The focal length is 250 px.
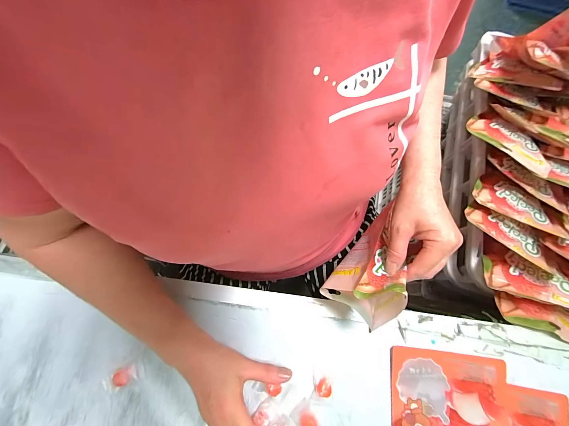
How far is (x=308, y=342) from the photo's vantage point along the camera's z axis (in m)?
0.37

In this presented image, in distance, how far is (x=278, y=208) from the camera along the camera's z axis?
22.6 cm

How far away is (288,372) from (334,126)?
0.985ft

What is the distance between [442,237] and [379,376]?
0.730 ft

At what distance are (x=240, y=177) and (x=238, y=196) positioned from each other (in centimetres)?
1.7

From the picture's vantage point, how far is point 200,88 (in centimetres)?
14.2

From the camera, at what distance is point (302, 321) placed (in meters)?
0.38

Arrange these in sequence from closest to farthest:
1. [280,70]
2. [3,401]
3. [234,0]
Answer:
[234,0]
[280,70]
[3,401]

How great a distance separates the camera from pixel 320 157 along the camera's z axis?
0.20 metres

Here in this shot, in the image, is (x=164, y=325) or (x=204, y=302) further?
(x=204, y=302)

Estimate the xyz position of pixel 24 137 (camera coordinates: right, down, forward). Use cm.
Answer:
(-14.2, -4.1, 13.8)

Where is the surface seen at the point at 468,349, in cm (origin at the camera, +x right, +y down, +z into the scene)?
(27.4, 20.4, 37.5)

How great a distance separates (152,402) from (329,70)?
440 millimetres

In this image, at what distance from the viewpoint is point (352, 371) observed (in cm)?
35.6

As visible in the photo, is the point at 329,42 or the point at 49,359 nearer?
the point at 329,42

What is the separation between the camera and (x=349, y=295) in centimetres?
31.2

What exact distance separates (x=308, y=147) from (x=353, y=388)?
34.1cm

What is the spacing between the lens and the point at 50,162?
14.9 cm

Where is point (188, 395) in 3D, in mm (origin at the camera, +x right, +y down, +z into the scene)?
(-130, 248, 341)

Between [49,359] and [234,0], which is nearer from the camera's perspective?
[234,0]

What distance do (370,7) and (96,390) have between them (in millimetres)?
512

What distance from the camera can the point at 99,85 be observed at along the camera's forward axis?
132 mm

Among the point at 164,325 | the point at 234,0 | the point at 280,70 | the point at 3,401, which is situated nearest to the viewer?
the point at 234,0
